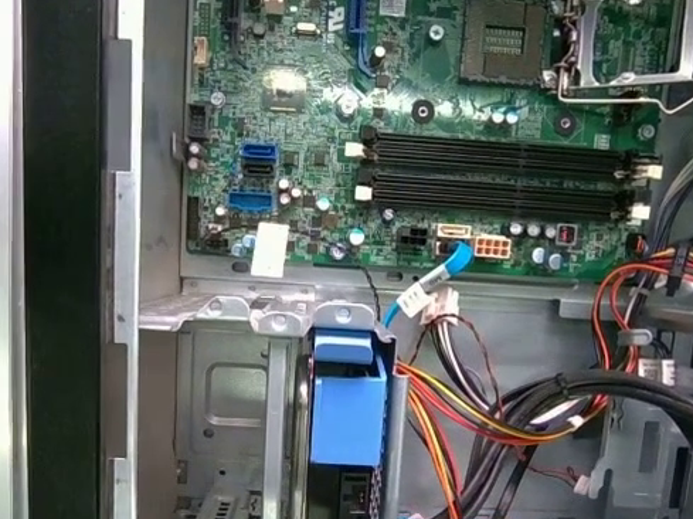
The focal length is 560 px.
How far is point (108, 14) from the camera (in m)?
0.137
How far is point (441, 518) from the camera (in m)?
0.265
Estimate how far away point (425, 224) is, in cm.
29.9
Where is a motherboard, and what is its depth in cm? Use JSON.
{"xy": [393, 125], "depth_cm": 29.2}
